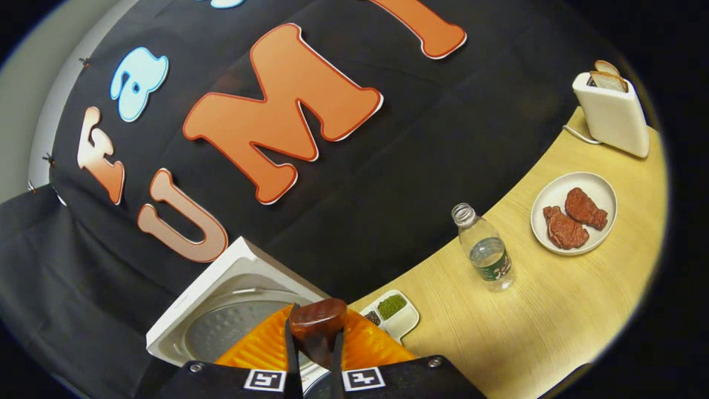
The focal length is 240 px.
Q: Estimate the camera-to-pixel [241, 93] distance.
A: 410 mm.
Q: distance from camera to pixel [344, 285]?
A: 649 mm.
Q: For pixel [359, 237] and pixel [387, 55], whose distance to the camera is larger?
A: Pixel [359, 237].
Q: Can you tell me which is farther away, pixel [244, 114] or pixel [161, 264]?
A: Pixel [161, 264].
